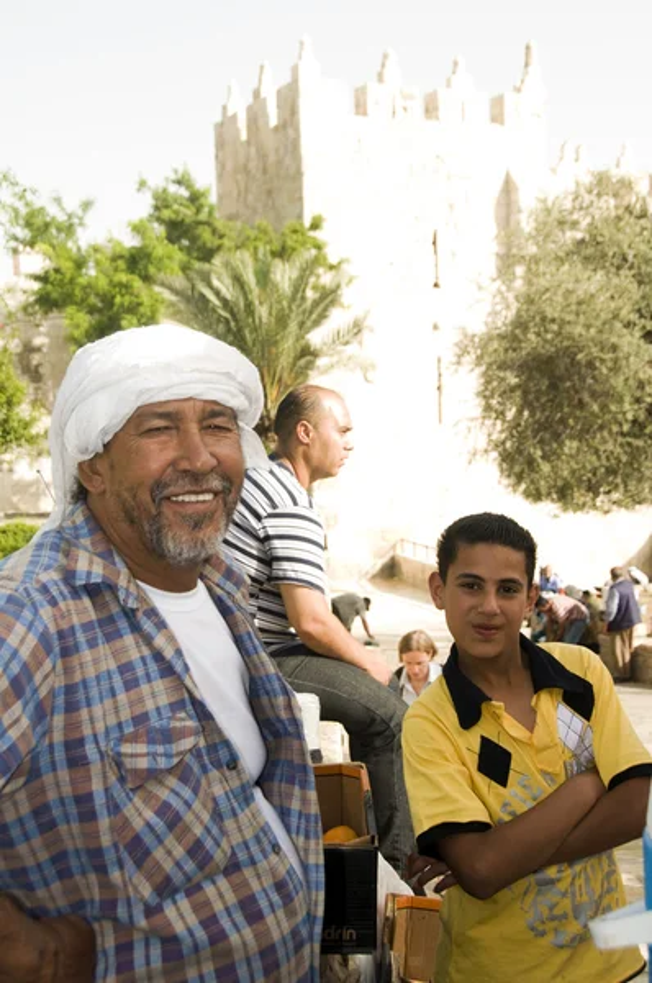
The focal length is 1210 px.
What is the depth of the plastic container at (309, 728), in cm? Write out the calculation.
Endpoints: (305, 692), (321, 762)
Real size: about 17.2 cm
Size in the image = sqrt((321 - 305)^2 + (762 - 692)^2) = 72 px
Distance = focal length * real size / size in the image = 1210 * 17.2 / 72 = 289.1 cm
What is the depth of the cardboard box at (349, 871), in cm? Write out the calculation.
Endpoints: (342, 763), (350, 955)
Real size: about 33.4 cm
Size in the image = sqrt((350 - 342)^2 + (955 - 763)^2) = 192 px
Distance = focal length * real size / size in the image = 1210 * 33.4 / 192 = 210.5 cm
